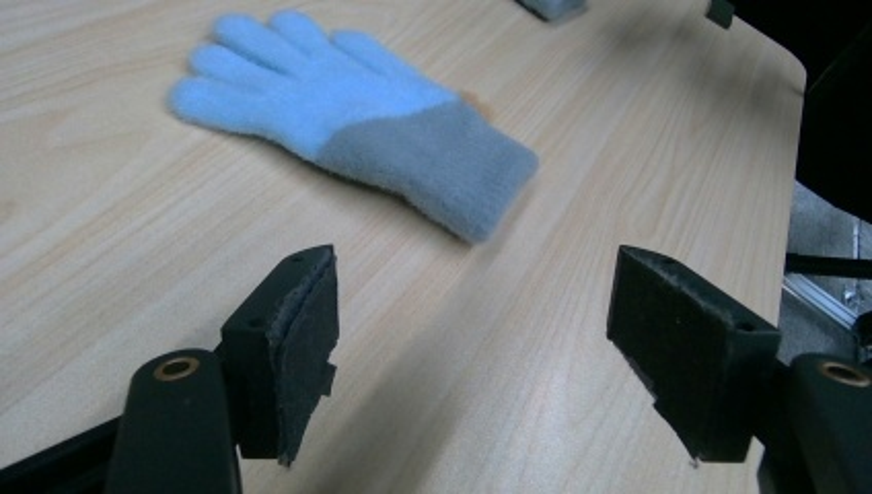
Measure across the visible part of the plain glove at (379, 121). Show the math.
Real size ≈ 13.4 cm
Edges: (201, 45), (522, 183)
Apparent size = √((522 − 201)² + (183 − 45)²) = 349 px
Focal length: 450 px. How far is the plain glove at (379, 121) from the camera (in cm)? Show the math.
Distance = focal length × real size ÷ apparent size = 450 × 13.4 ÷ 349 = 17.3 cm
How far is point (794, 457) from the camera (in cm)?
6.3
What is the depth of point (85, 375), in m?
0.110
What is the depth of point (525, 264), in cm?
16.9
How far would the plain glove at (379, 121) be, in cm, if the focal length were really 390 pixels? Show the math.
Distance = focal length × real size ÷ apparent size = 390 × 13.4 ÷ 349 = 15.0 cm
